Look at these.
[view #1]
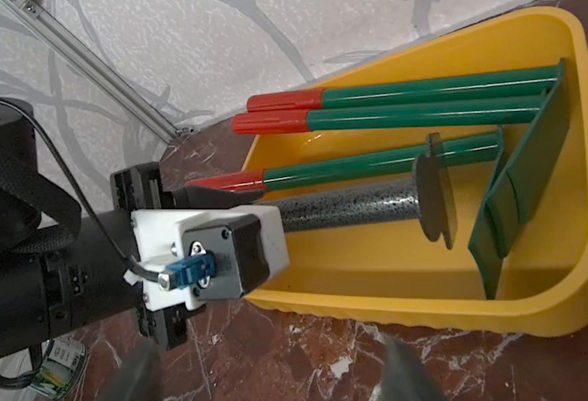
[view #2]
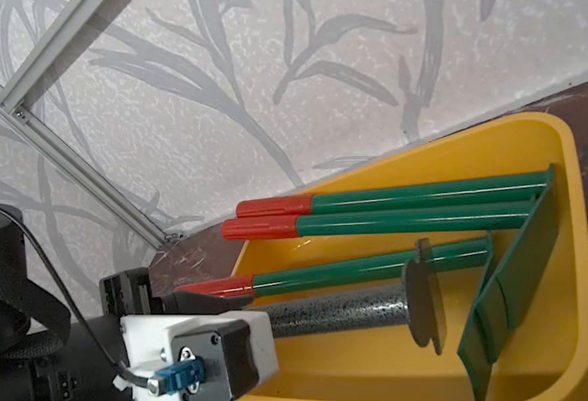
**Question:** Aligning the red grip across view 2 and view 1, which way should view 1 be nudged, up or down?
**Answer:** Down

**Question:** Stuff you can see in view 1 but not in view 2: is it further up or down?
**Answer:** Down

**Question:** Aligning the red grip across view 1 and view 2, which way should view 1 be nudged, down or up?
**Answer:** Down

